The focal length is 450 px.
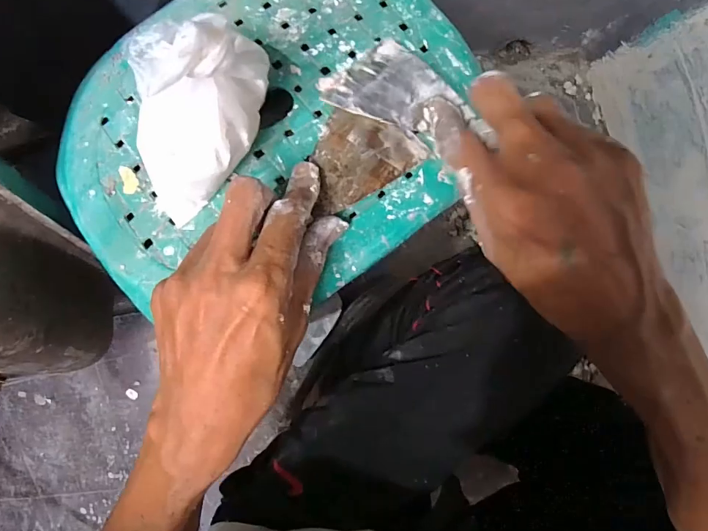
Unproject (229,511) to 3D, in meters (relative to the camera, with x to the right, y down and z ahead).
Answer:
(-0.134, 0.259, 0.416)

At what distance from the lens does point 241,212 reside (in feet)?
0.730

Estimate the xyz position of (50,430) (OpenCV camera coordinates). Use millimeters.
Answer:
(-588, 300, 685)

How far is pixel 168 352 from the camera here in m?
0.227

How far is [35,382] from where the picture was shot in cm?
68.6

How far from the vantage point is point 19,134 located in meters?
0.679

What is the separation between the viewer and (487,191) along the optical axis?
19.6 centimetres

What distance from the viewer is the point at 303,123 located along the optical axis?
0.291 m

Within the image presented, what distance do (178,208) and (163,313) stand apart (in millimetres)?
79

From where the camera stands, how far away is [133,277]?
27.4 cm

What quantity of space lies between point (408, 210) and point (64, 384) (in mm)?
746

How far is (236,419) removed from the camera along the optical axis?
0.226 metres

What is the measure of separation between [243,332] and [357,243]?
10.8 cm

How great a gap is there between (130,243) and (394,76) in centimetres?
20.7

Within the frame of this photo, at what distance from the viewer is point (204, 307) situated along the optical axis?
214mm

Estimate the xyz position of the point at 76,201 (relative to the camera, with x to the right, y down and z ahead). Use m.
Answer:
(-0.190, -0.050, 0.268)
